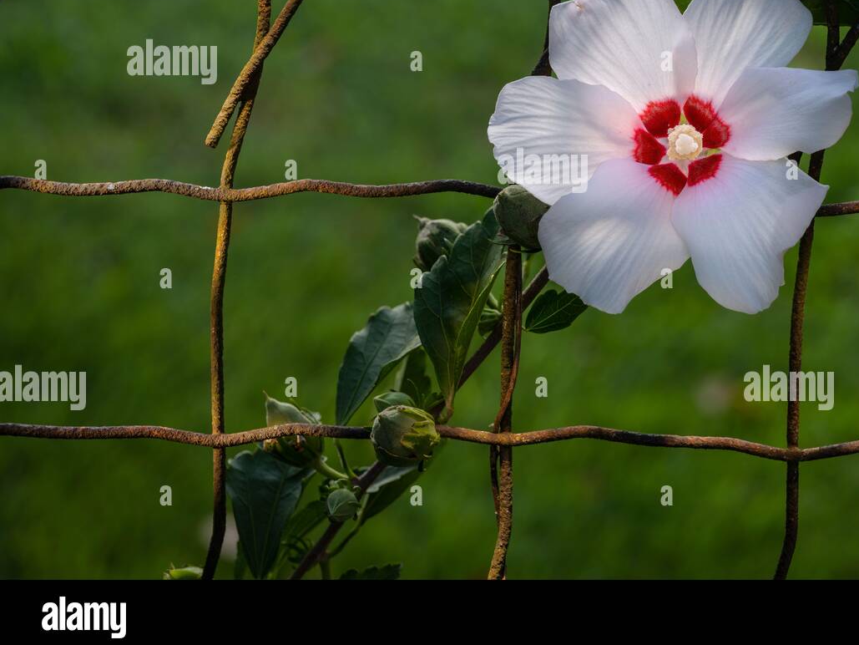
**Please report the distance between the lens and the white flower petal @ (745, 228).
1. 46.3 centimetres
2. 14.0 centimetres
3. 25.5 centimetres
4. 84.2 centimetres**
1.

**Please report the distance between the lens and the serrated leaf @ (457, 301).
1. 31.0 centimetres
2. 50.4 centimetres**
2.

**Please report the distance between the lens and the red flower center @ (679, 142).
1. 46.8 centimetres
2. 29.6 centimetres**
1.

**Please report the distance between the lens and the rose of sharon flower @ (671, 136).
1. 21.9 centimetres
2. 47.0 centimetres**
2.

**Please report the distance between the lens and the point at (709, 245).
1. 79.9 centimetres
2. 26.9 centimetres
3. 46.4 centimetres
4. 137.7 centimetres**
3.

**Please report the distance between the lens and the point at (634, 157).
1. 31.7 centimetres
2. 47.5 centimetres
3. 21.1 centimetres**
2.

